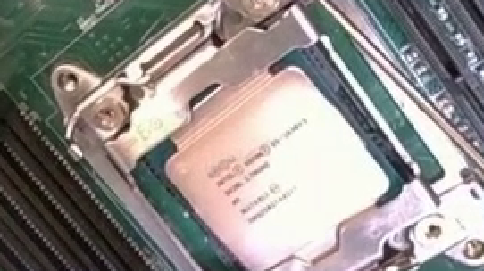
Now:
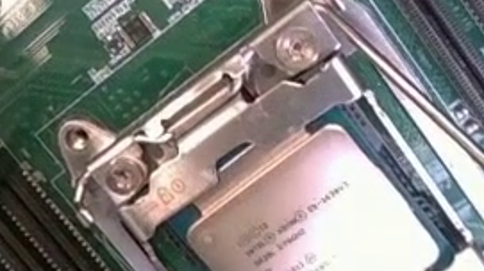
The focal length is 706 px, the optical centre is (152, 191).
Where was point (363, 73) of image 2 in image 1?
[320, 20]
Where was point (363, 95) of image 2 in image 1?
[320, 40]
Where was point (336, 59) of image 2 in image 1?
[295, 7]
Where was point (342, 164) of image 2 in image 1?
[301, 103]
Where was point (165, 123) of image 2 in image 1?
[144, 67]
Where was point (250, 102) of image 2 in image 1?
[219, 47]
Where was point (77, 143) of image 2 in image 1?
[68, 85]
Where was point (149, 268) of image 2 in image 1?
[132, 198]
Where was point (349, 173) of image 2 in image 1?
[307, 111]
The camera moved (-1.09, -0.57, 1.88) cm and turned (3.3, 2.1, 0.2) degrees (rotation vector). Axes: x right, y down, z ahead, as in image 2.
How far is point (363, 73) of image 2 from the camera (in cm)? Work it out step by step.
Same point in image 1: (320, 20)
Lens distortion: small
Corrected for the turn = (320, 20) rotated by (-3.3, -2.1, -0.2) degrees = (291, 63)
Parallax in x = 291 − 363 = -72 px
Pixels from centre = 291 − 152 = 139 px
Depth = (focal length × move right − pixels from centre × move ahead) / parallax = (706 × (-1.09) − 139 × 1.88) / (-72) = (-769.54 − 261.32) / (-72) = -1030.86 / (-72) = 14.3 cm
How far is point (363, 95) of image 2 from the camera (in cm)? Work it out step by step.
Same point in image 1: (320, 40)
Lens distortion: small
Corrected for the turn = (320, 40) rotated by (-3.3, -2.1, -0.2) degrees = (291, 83)
Parallax in x = 291 − 363 = -72 px
Pixels from centre = 291 − 152 = 139 px
Depth = (focal length × move right − pixels from centre × move ahead) / parallax = (706 × (-1.09) − 139 × 1.88) / (-72) = (-769.54 − 261.32) / (-72) = -1030.86 / (-72) = 14.3 cm
